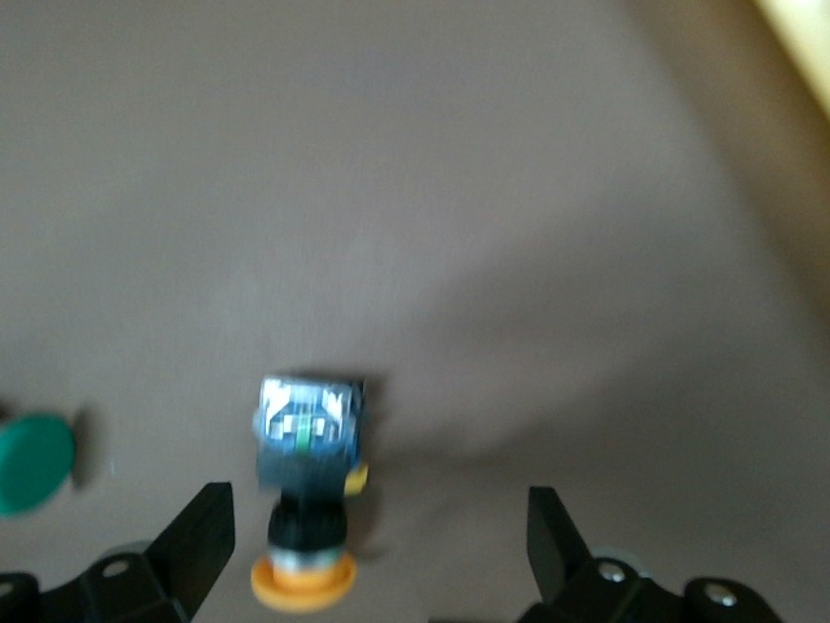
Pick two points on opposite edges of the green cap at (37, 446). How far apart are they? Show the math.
True size ≈ 3.6 cm
Edges: (37, 414), (37, 505)
Size in pixels = 505 − 414 = 91 px
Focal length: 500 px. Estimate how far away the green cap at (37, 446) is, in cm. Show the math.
Depth = focal length × true size / size in pixels = 500 × 3.6 / 91 = 19.8 cm
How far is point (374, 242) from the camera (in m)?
0.201
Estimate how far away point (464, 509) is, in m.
0.202
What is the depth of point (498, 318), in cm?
19.8
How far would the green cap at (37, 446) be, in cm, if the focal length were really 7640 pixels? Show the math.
Depth = focal length × true size / size in pixels = 7640 × 3.6 / 91 = 302.2 cm
